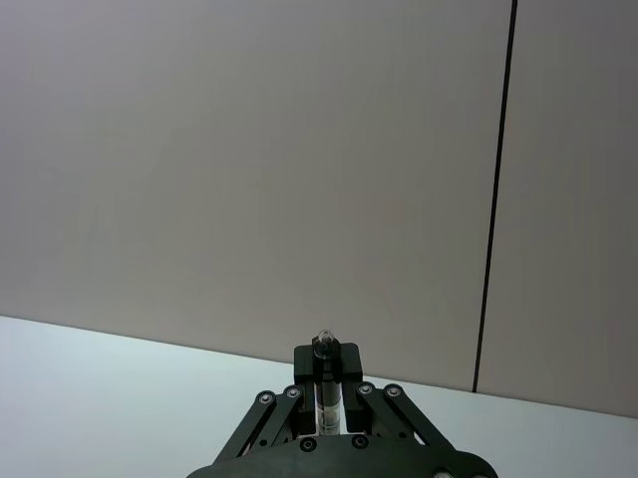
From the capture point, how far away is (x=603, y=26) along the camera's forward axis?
30.0 cm

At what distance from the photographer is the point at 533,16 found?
12.28 inches

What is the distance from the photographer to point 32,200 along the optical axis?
0.560 meters

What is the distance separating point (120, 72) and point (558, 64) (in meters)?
0.442

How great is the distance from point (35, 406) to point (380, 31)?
58.0 cm

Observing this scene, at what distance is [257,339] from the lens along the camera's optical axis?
53.6 centimetres

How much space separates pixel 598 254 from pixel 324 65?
12.39 inches

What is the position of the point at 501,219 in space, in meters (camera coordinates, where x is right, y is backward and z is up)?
(0.179, -0.380, 0.019)

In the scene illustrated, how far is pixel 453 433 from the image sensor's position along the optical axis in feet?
1.352

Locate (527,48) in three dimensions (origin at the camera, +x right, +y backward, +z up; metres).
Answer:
(0.174, -0.321, 0.158)

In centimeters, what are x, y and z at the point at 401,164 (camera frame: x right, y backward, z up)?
(8.3, -39.0, 7.4)

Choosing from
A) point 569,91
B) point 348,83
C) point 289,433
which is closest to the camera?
point 289,433

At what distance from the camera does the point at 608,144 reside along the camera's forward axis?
32.9 centimetres

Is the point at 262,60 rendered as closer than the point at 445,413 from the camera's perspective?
Yes

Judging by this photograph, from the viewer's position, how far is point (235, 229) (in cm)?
48.0

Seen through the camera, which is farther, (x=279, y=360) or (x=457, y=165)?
(x=279, y=360)

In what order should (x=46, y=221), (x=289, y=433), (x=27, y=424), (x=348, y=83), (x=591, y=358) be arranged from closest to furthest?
(x=289, y=433) → (x=348, y=83) → (x=591, y=358) → (x=27, y=424) → (x=46, y=221)

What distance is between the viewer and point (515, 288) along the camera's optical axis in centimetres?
40.1

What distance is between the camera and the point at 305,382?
0.144 metres

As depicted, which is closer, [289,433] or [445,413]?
[289,433]

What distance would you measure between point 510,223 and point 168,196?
0.391 meters

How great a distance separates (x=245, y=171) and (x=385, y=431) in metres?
0.365

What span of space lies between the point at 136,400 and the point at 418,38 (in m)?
0.509
